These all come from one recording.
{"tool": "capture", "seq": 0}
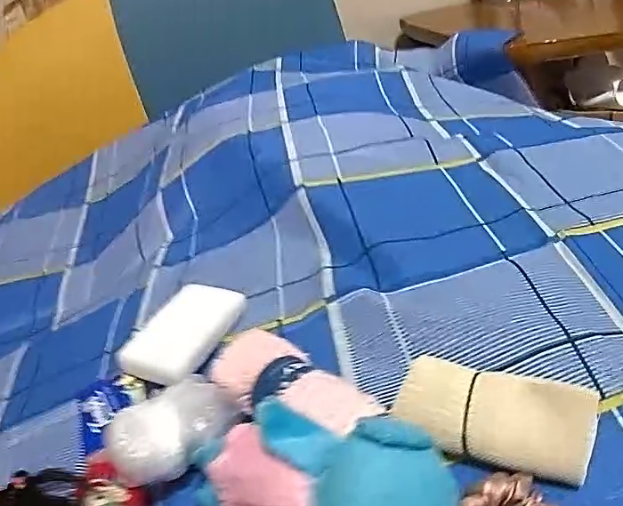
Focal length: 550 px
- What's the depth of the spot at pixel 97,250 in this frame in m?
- It's 0.700 m away.
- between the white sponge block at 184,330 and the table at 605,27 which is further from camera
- I'd go with the table.
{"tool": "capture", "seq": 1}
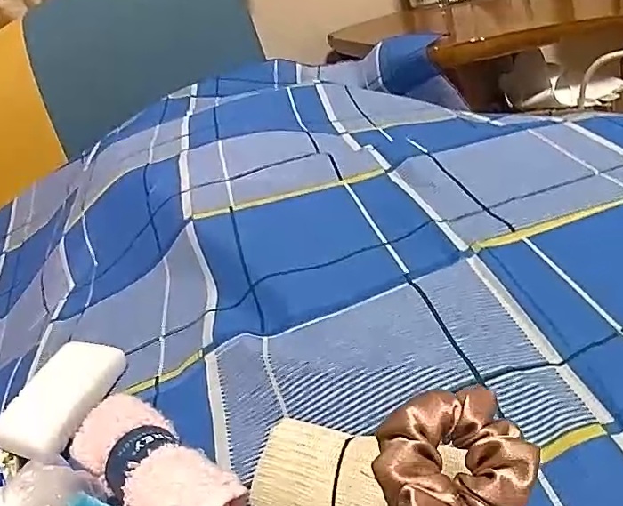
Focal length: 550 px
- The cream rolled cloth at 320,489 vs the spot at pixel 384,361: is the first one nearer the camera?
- yes
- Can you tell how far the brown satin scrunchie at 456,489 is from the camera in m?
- Close to 0.108 m.
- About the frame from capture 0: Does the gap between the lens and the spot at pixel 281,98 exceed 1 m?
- no
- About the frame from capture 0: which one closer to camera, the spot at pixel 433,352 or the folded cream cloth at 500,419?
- The folded cream cloth at 500,419 is closer.
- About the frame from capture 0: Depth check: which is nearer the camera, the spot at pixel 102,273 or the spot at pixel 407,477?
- Closer: the spot at pixel 407,477
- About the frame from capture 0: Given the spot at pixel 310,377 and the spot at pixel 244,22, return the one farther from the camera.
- The more distant is the spot at pixel 244,22.
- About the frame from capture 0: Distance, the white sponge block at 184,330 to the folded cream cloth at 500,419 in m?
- About 0.236 m apart.
